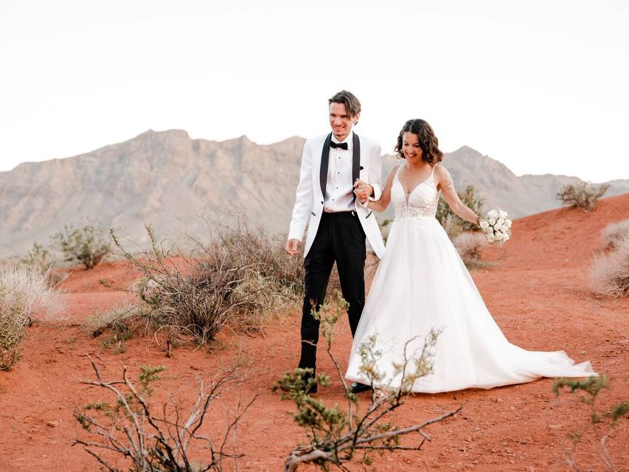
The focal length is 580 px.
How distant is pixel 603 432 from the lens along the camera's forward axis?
328 centimetres

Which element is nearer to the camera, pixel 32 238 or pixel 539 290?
pixel 539 290

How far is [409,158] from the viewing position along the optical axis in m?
4.84

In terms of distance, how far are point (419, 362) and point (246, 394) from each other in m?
2.76

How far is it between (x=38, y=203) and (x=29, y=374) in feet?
141

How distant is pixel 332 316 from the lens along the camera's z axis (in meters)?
2.36

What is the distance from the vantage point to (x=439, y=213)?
63.7 feet

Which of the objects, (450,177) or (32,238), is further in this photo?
(32,238)

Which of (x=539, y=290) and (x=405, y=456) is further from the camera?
(x=539, y=290)

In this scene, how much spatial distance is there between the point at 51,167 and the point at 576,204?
4048 cm

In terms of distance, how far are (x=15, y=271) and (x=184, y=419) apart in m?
5.84

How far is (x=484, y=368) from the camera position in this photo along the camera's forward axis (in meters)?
4.43

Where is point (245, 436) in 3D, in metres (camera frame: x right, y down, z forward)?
(-0.42, 1.23, 3.58)

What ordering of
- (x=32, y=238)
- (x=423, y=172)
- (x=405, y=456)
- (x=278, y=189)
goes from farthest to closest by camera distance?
1. (x=278, y=189)
2. (x=32, y=238)
3. (x=423, y=172)
4. (x=405, y=456)

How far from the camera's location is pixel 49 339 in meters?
6.26

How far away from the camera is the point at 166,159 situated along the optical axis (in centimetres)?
4665

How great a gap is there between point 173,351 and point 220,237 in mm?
1713

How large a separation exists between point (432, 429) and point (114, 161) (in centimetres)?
4769

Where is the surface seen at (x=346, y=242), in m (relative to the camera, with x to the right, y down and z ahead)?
(0.25, 0.05, 4.53)

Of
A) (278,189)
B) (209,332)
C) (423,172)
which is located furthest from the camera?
(278,189)

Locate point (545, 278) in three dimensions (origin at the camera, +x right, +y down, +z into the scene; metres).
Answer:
(4.30, 0.79, 10.81)

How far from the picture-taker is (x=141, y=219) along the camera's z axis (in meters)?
39.9

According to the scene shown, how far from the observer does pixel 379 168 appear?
473 centimetres
